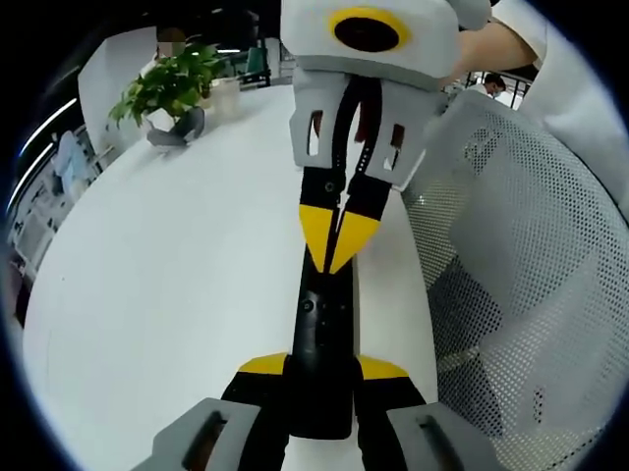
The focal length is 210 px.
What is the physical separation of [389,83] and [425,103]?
0.072 ft

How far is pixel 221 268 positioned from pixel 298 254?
7.3 centimetres

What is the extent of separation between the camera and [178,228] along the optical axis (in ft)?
0.678

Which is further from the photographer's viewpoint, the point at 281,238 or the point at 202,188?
the point at 202,188

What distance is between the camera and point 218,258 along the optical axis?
0.180m

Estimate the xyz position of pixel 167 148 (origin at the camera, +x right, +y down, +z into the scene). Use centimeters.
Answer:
(-37.4, -24.7, 34.1)

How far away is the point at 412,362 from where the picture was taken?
0.124m

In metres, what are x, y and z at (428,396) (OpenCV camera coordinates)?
(0.072, 0.102, 0.106)

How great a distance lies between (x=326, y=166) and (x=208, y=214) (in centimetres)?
17.6

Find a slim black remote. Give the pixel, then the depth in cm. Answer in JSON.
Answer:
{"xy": [323, 324], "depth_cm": 13.2}

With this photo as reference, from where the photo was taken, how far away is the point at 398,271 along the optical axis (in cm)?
17.1

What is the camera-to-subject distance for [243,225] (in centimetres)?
20.6

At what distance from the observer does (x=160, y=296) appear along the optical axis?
0.151 metres

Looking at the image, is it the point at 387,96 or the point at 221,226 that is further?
the point at 221,226

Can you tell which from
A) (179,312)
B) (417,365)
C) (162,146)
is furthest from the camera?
(162,146)

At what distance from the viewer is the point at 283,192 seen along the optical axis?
238 mm

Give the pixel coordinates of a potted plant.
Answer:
[167, 86]

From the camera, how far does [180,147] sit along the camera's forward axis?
15.26 inches

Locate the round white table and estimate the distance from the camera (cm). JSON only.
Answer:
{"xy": [167, 266], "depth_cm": 17.3}

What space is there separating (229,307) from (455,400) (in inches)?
9.65
